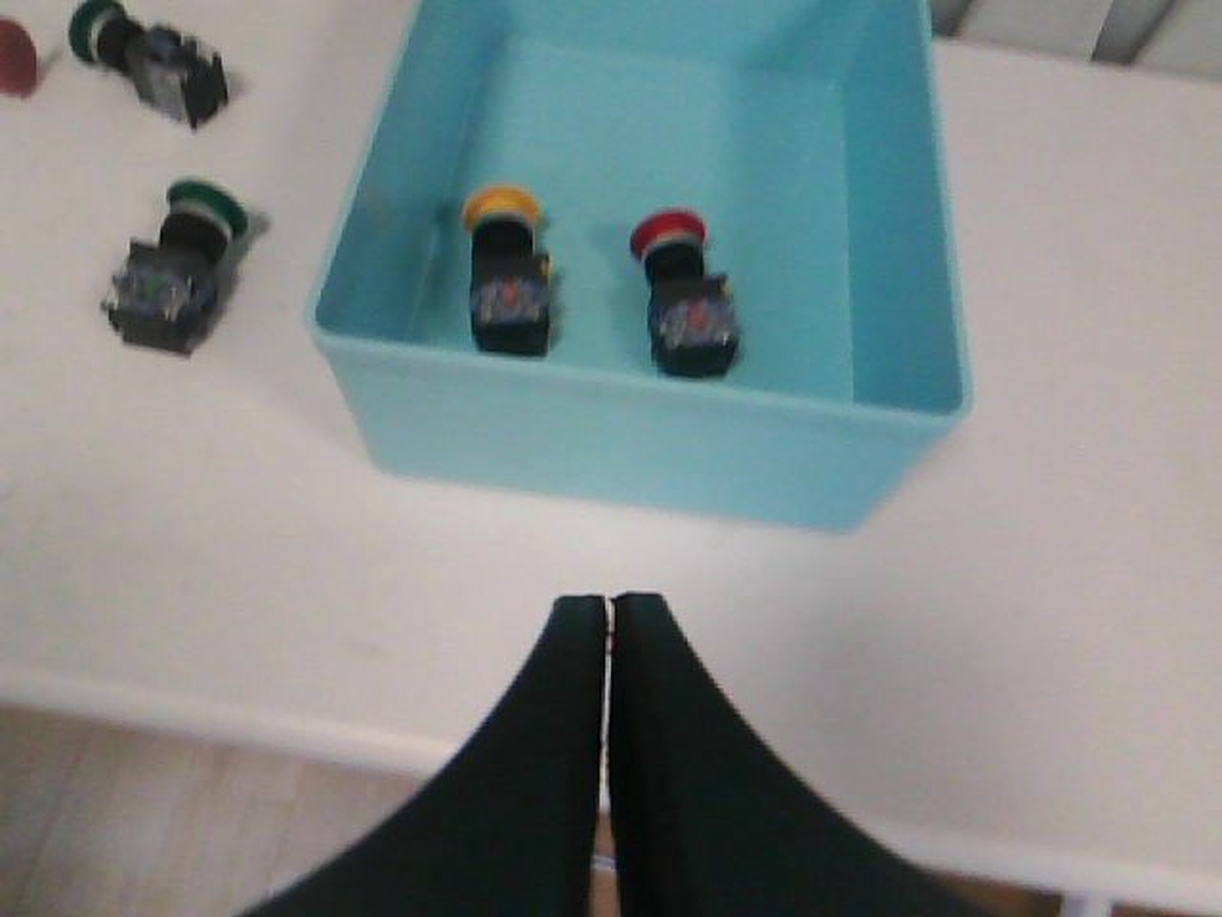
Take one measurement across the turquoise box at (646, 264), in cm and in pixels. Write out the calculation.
Actual span ≈ 23.7 cm
Opposite edges: (329, 264), (951, 264)
Span in the image = 951 - 329 = 622 px
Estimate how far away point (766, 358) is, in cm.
45.9
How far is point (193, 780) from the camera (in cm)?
104.1
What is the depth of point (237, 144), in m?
0.508
